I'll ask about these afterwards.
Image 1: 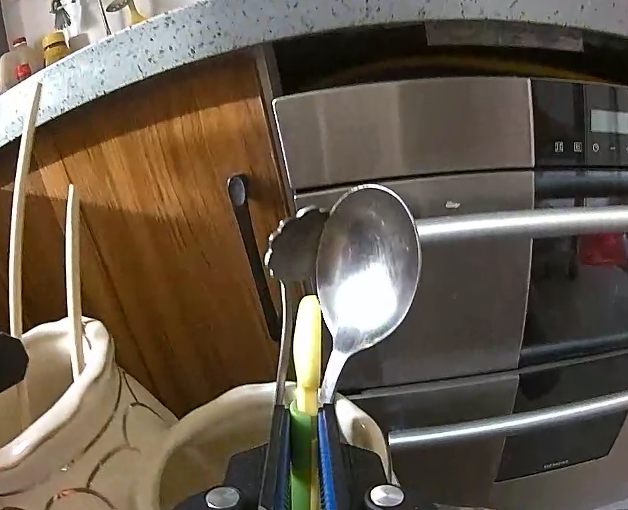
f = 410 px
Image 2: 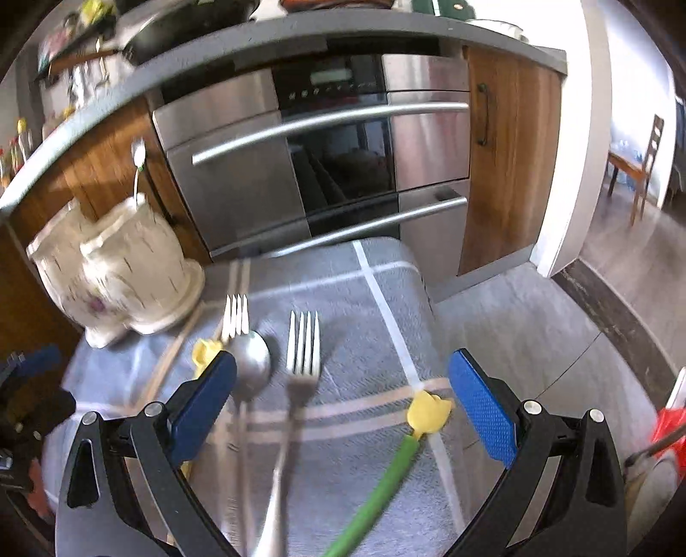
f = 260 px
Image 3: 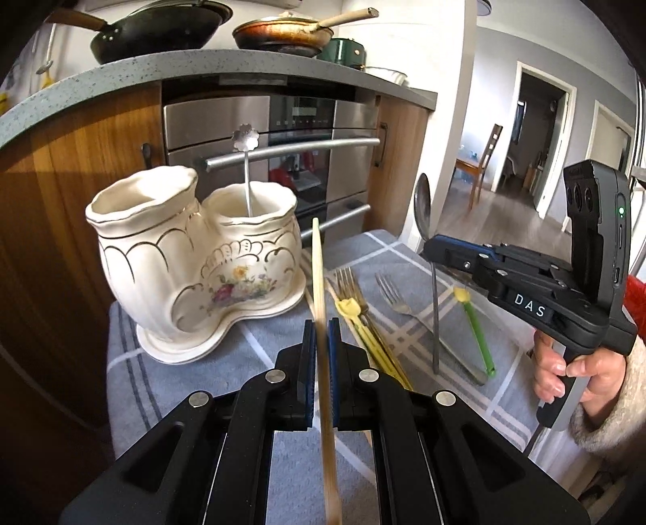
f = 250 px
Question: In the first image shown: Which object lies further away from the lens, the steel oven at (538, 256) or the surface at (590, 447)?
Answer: The surface at (590, 447)

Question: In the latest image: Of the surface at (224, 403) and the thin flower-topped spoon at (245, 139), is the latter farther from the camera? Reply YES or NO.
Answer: YES

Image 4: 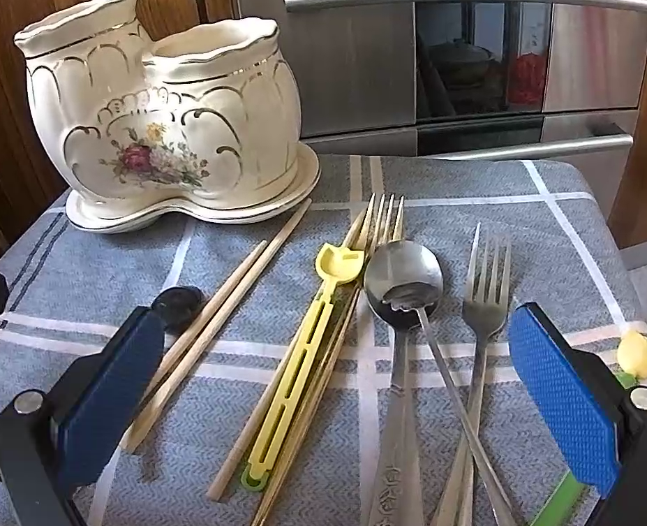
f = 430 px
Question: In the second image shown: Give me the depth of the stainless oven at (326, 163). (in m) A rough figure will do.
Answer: Roughly 0.43 meters

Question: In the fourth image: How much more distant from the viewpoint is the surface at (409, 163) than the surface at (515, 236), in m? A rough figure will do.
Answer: Roughly 0.07 meters

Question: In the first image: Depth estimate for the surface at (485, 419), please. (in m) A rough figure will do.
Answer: Roughly 0.36 meters

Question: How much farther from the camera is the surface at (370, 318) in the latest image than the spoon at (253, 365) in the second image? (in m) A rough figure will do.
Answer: 0.03 meters

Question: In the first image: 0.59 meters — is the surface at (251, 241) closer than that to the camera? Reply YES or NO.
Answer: YES

